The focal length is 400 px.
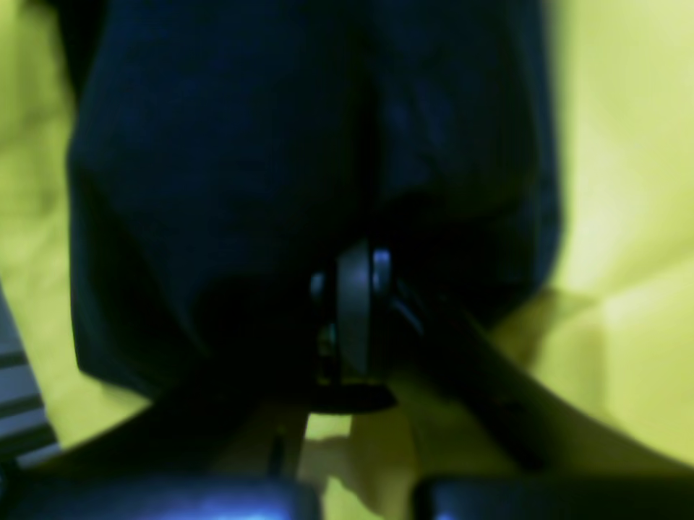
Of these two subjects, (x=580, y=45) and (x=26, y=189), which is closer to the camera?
(x=580, y=45)

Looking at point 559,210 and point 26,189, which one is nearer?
point 559,210

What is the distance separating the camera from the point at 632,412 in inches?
4.48

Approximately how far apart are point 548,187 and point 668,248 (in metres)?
0.039

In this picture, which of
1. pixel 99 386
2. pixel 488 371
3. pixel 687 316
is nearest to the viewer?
pixel 488 371

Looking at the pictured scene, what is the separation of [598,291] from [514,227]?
0.034 metres

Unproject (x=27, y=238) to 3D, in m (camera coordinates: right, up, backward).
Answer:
(-0.168, 0.011, -0.212)

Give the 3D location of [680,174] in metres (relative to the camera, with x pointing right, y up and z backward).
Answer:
(0.097, 0.025, -0.111)

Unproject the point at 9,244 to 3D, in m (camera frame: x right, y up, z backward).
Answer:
(-0.182, 0.008, -0.217)

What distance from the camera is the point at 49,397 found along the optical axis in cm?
20.5

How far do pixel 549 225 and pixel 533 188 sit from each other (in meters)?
0.012

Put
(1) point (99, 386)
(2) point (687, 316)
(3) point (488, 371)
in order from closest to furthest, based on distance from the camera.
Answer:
(3) point (488, 371) < (2) point (687, 316) < (1) point (99, 386)

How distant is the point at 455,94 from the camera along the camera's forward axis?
0.114 meters

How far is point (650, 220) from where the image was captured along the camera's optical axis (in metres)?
0.113

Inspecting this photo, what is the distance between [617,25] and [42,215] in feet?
0.859

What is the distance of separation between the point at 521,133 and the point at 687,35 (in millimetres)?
57

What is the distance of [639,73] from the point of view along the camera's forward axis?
0.379 feet

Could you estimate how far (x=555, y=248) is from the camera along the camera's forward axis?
11.7cm

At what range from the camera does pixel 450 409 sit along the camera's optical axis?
6.5 centimetres

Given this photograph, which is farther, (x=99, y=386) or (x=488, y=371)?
(x=99, y=386)

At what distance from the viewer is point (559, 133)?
0.115 metres

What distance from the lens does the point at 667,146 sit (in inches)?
4.43

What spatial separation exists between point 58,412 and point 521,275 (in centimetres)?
22.8
